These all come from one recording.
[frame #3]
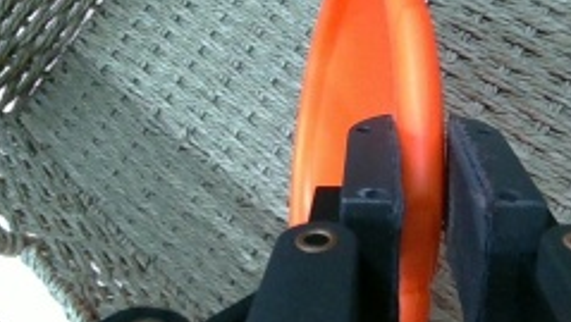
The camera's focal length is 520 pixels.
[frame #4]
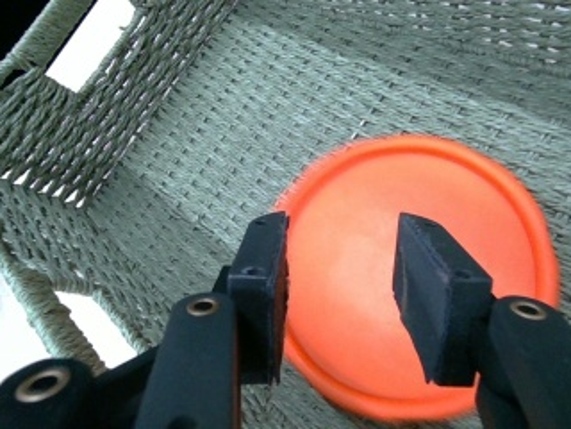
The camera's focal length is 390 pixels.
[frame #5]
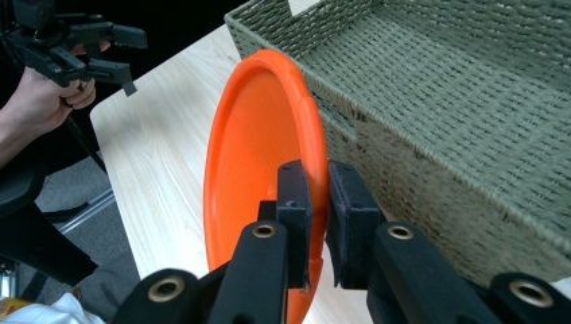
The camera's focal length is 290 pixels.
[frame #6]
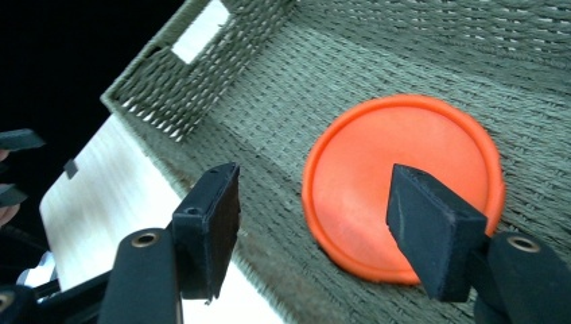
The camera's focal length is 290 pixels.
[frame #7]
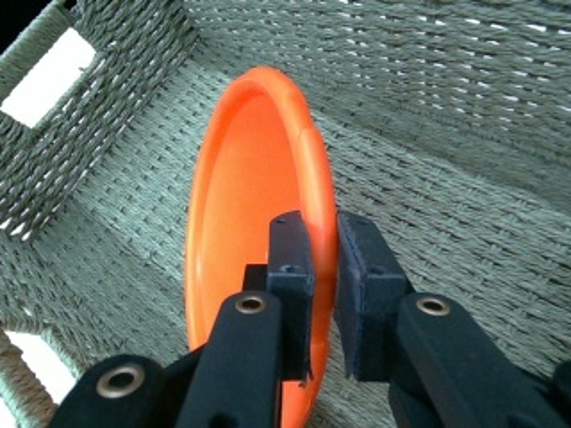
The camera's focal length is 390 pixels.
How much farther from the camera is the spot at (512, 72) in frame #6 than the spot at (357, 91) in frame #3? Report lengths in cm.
6 centimeters.
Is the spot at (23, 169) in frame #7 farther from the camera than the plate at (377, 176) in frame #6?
Yes.
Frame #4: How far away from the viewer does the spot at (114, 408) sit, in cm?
6 centimeters.
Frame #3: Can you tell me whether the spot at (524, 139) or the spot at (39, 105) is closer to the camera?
The spot at (524, 139).
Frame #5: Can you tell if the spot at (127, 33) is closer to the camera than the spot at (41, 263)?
Yes.
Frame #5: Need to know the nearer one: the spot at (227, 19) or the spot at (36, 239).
The spot at (227, 19).
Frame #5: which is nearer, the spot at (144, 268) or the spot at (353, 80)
The spot at (144, 268).
